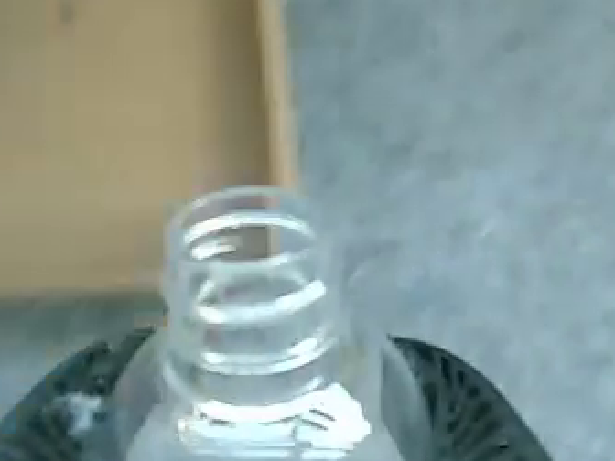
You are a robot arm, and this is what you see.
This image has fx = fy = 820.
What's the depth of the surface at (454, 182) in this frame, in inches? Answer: 11.3 in
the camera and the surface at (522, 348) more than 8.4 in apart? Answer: yes
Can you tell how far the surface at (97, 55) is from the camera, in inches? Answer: 10.9 in
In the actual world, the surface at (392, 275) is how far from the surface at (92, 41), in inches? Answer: 5.1 in
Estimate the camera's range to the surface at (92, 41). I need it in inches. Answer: 10.9 in
